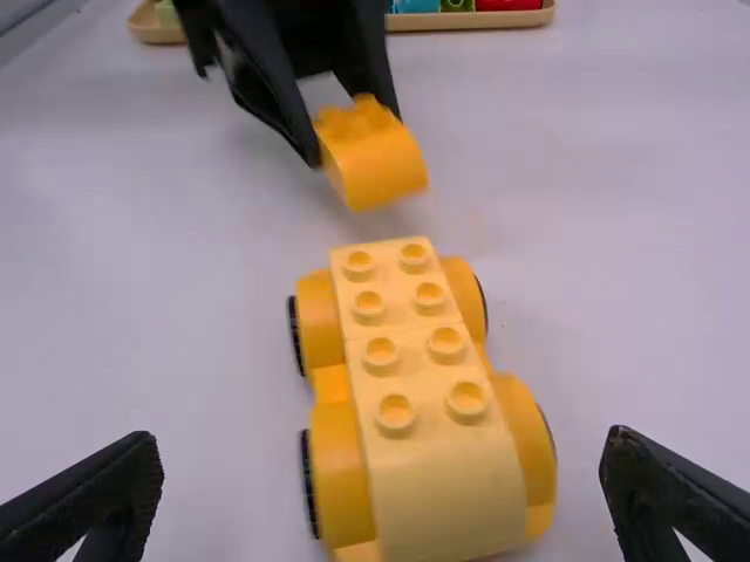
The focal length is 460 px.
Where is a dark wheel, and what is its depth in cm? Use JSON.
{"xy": [306, 477], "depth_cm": 10.8}
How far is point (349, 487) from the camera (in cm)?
9.9
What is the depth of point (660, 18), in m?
0.42
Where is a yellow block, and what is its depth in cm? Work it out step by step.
Pixel: (373, 164)
Endpoints: (323, 167), (412, 135)
Span in the image = sqrt((412 - 323)**2 + (167 - 135)**2) = 95 px
Actual span ~ 3.6 cm
Distance from the camera = focal length * actual span / span in the image = 460 * 3.6 / 95 = 17.4 cm
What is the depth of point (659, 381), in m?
0.15
